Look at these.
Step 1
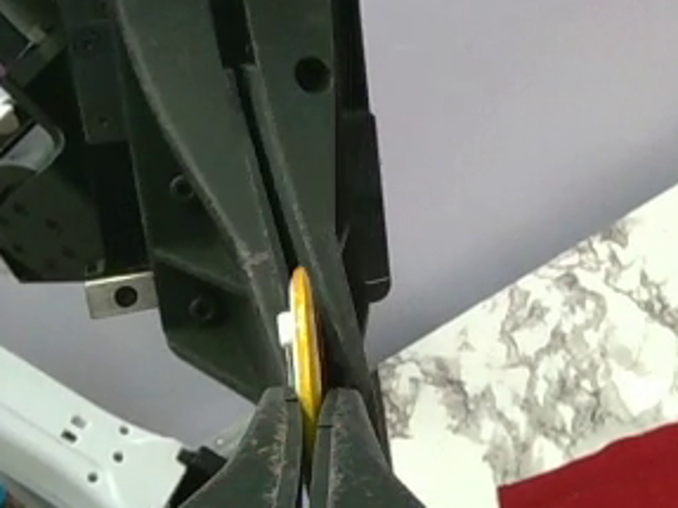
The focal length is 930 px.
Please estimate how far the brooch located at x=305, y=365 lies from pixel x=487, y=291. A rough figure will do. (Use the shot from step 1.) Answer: approx 68 centimeters
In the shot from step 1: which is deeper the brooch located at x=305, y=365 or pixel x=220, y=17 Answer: Farther: pixel x=220, y=17
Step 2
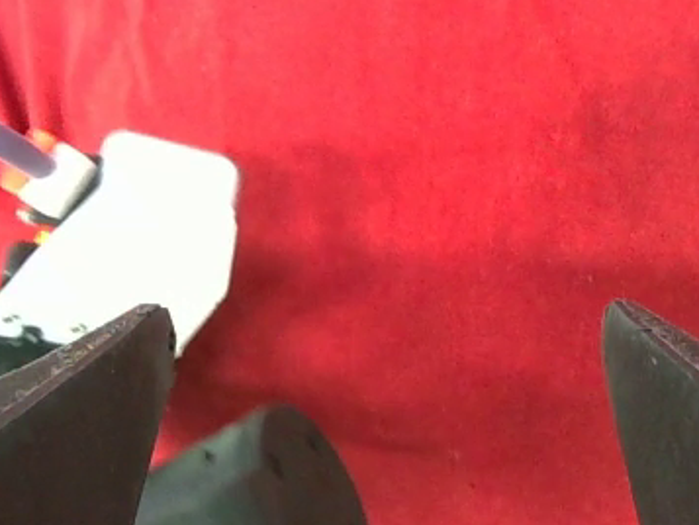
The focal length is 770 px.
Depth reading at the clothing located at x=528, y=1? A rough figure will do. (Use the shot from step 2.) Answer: Roughly 22 centimeters.
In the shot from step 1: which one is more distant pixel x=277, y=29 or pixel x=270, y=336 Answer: It's pixel x=277, y=29.
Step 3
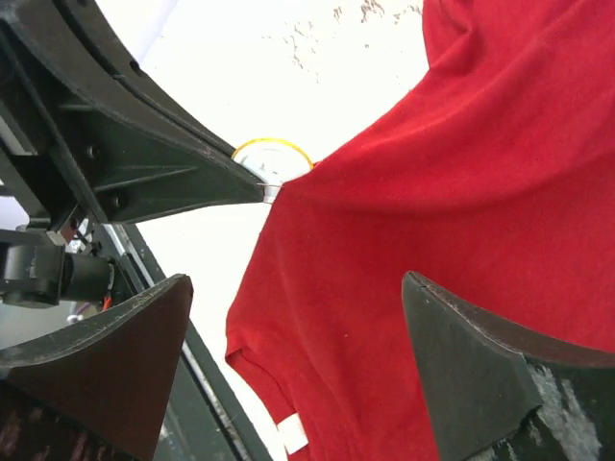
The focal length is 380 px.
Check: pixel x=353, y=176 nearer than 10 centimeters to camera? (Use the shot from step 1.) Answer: no
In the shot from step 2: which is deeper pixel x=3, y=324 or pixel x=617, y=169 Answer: It would be pixel x=3, y=324.
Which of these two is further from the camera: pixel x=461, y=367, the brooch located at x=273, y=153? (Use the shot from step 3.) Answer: The brooch located at x=273, y=153 is more distant.
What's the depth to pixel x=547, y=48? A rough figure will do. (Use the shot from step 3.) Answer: 28 centimeters from the camera.
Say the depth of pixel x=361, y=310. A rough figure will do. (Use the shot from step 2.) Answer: That's 27 centimeters.
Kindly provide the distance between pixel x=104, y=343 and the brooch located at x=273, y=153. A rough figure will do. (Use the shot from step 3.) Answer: It's about 12 centimeters.
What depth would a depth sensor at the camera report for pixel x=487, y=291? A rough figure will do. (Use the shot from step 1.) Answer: Maybe 81 centimeters.
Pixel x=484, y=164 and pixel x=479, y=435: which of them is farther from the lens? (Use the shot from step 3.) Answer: Pixel x=484, y=164 is further.
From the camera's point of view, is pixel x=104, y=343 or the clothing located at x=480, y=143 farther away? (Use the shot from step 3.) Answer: That would be the clothing located at x=480, y=143.
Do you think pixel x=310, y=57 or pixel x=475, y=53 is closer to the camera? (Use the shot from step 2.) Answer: Pixel x=475, y=53 sits closer.
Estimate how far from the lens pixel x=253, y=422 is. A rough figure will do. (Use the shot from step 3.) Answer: Roughly 35 centimeters.
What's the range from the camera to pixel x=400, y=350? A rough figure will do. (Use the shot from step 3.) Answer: I'd estimate 29 centimeters.
